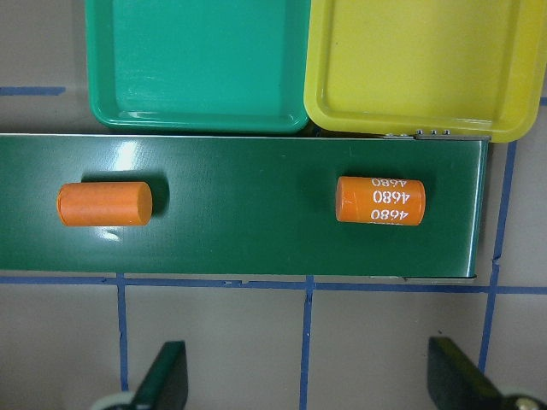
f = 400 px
Query: How far left or right of the fingertips is the plain orange cylinder @ <86, 204>?
Result: Roughly 198 mm left for the plain orange cylinder @ <86, 204>.
Query: Work out how far the plain orange cylinder @ <86, 204> is from the camera's viewpoint.
Result: 392 mm, roughly.
Query: How far is the plain orange cylinder @ <86, 204> displaced vertically from the end effector's aim, in the end effector frame?
Result: 32 mm up relative to the gripper axis.
